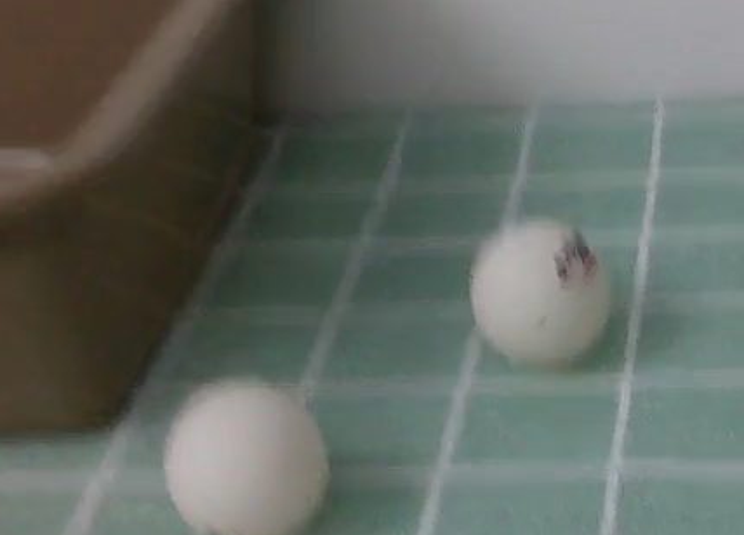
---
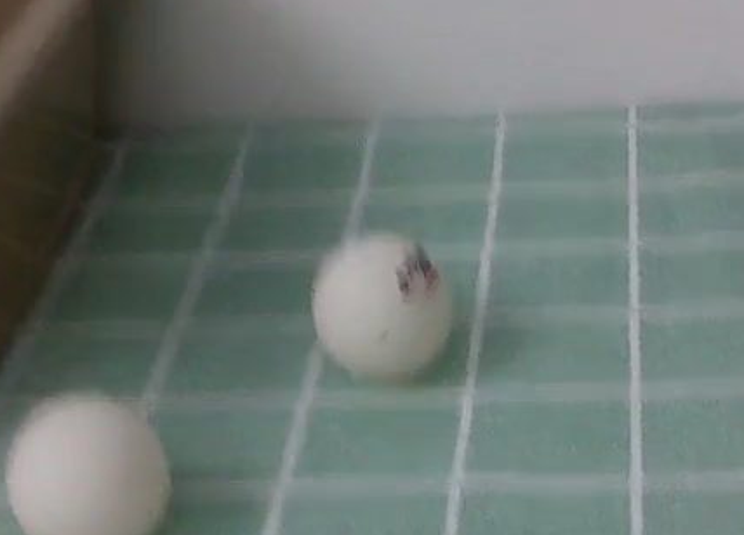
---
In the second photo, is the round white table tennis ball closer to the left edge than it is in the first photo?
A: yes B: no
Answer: A
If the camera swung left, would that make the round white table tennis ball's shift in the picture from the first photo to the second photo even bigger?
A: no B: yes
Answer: A
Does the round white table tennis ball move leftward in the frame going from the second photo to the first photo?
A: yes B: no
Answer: B
